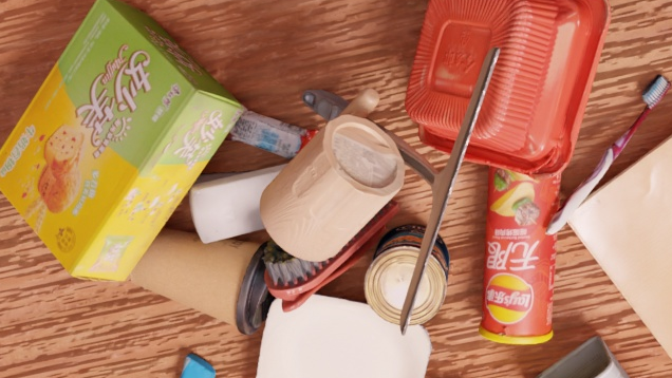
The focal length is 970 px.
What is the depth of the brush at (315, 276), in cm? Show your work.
Opposite edges: (261, 255), (397, 212)
Actual size across the line of sight: about 13.2 cm
Apparent size = sqrt((397 - 261)^2 + (255 - 212)^2) = 143 px
Depth = focal length * actual size / apparent size = 970 * 13.2 / 143 = 89.5 cm
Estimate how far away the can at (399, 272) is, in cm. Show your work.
Opposite edges: (411, 223), (411, 325)
Actual size across the line of sight: about 9.5 cm
Apparent size = 325 - 223 = 102 px
Depth = focal length * actual size / apparent size = 970 * 9.5 / 102 = 90.3 cm
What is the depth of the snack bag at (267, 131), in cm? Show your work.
Opposite edges: (235, 122), (305, 145)
Actual size across the line of sight: about 7.0 cm
Apparent size = sqrt((305 - 235)^2 + (145 - 122)^2) = 74 px
Depth = focal length * actual size / apparent size = 970 * 7.0 / 74 = 91.8 cm
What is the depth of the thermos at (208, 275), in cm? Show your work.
Opposite edges: (150, 244), (272, 299)
Actual size across the line of sight: about 12.9 cm
Apparent size = sqrt((272 - 150)^2 + (299 - 244)^2) = 134 px
Depth = focal length * actual size / apparent size = 970 * 12.9 / 134 = 93.4 cm
